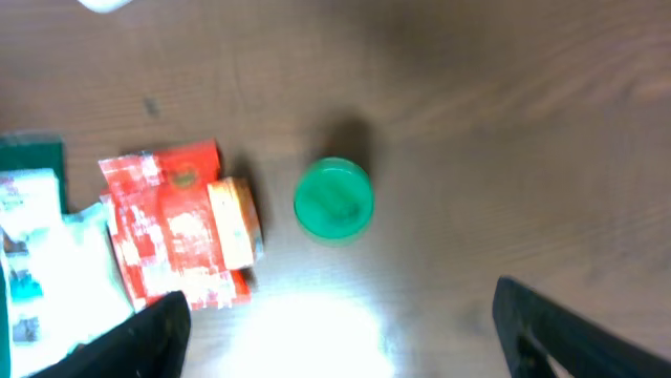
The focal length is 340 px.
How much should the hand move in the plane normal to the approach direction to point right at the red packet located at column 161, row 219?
In the gripper frame, pointing the fingers straight at the red packet located at column 161, row 219 calls for a shift of 16.4cm left and 9.1cm down.
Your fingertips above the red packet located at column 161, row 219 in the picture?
No.
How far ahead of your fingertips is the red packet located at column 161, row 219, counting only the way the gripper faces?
Around 20.8cm to go.
